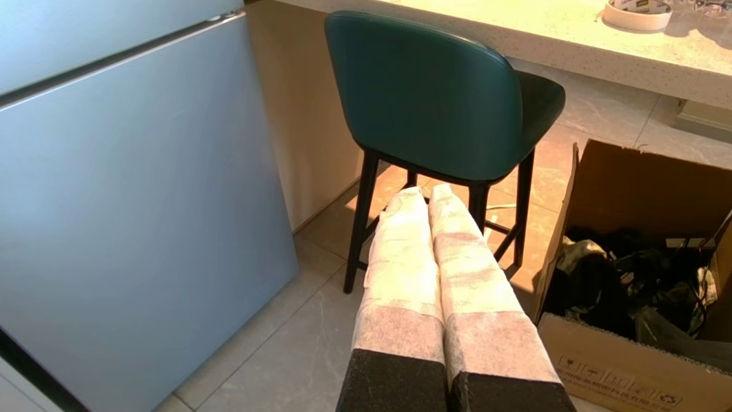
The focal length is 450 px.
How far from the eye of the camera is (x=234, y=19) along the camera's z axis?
88.0cm

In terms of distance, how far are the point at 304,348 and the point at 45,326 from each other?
596 millimetres

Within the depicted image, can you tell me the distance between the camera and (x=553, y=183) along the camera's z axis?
5.619ft

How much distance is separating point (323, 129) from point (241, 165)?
376 mm

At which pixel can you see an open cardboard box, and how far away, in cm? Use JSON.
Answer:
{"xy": [642, 377], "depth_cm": 85.2}

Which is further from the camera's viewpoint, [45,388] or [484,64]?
[45,388]

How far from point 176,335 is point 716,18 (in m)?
1.205

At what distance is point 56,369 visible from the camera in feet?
2.826

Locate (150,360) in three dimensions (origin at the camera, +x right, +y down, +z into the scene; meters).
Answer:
(-0.494, 0.357, 1.032)

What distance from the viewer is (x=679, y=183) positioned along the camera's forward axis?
108.0 cm

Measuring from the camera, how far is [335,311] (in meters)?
1.293

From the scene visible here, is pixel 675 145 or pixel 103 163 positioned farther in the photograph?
pixel 675 145

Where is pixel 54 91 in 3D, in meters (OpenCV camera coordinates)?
(-0.464, -0.170, 0.690)

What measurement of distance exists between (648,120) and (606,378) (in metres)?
1.593

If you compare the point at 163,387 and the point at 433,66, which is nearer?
the point at 433,66

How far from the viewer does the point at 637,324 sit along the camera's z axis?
3.295 ft

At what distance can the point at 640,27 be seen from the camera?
0.614 m

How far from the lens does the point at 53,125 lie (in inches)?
27.70
